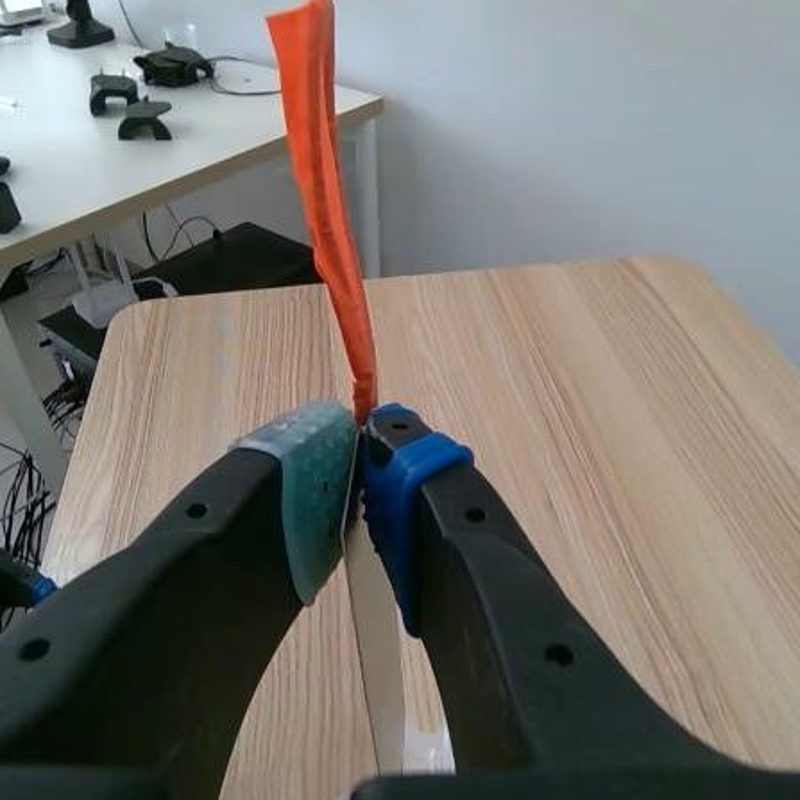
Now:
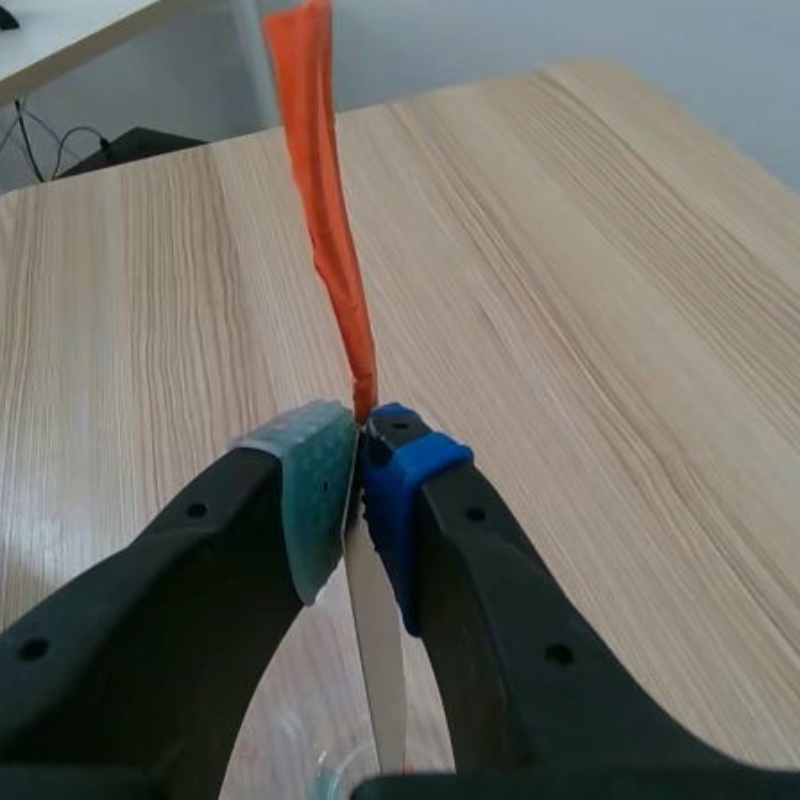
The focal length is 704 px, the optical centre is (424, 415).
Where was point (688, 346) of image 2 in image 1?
[730, 565]
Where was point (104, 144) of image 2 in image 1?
[216, 233]
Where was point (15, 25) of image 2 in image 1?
[168, 138]
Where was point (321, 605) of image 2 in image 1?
[372, 762]
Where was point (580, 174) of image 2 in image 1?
[652, 372]
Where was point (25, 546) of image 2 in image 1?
hidden
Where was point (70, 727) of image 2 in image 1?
on the gripper
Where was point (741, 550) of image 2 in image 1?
hidden
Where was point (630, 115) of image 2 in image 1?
[704, 319]
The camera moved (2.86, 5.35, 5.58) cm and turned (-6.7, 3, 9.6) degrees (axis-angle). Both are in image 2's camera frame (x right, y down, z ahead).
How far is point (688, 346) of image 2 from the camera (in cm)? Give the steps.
In image 1: (730, 565)
Lens distortion: small
Without the rotation = (730, 565) rotated by (6.7, -3, -9.6) degrees = (697, 431)
Parallax in y = 431 - 346 = 85 px
Pixels from centre = 431 - 415 = 16 px
Depth = (focal length · move down - pixels from centre · move ahead) / parallax = (704 · 5.35 - 16 · 5.58) / 85 = (3766.4 - 89.28) / 85 = 3677.12 / 85 = 43.3 cm
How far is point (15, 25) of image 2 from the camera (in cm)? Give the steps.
In image 1: (168, 138)
Lens distortion: too large to triangulate
Estimated depth ≈ 87.7 cm
